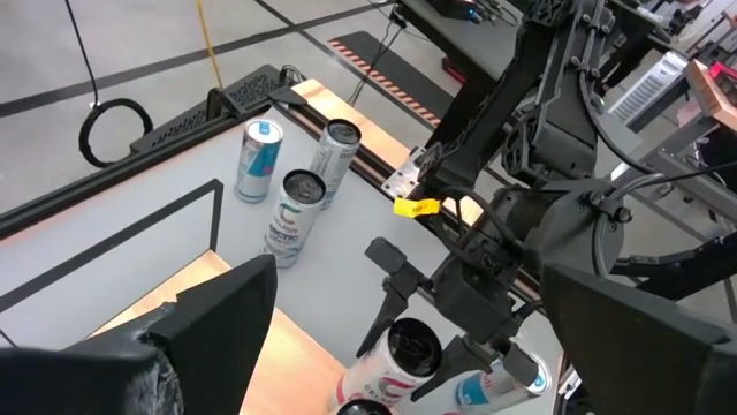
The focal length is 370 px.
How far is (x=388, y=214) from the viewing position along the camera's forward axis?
2.253 feet

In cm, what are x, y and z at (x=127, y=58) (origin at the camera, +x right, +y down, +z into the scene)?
(-124.5, -77.8, 188.0)

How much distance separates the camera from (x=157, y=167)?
0.567 meters

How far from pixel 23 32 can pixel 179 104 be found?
755 millimetres

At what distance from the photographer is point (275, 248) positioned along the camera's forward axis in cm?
51.1

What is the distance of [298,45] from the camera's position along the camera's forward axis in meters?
2.532

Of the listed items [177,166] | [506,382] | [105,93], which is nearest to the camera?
[506,382]

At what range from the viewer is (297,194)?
448mm

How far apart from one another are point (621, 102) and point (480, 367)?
9.847ft

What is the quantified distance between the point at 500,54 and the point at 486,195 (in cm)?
135.9

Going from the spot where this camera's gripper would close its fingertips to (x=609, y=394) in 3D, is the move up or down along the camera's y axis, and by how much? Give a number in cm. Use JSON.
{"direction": "down", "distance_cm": 2.0}

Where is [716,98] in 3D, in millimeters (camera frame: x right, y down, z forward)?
(1545, -502, 1652)

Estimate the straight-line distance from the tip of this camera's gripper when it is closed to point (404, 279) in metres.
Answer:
0.217

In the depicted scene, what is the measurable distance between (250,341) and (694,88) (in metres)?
2.506

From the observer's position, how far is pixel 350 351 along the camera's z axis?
505mm

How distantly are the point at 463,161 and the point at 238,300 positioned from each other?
0.564 metres

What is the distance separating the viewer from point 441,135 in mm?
1132

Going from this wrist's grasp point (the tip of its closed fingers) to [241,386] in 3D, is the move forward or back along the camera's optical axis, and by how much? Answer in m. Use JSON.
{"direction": "back", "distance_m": 0.024}

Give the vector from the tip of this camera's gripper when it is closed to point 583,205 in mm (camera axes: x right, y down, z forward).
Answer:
(131, -22, 138)

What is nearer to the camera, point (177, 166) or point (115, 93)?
point (177, 166)

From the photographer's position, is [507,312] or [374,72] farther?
[374,72]

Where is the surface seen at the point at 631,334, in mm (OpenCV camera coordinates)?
(51, 24, 72)

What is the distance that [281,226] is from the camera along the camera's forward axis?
18.86 inches

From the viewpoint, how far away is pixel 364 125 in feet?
2.727

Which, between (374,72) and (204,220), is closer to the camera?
(204,220)

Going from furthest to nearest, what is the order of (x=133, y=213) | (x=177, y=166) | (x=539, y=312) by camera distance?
(x=539, y=312) > (x=177, y=166) > (x=133, y=213)

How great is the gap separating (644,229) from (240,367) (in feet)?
9.500
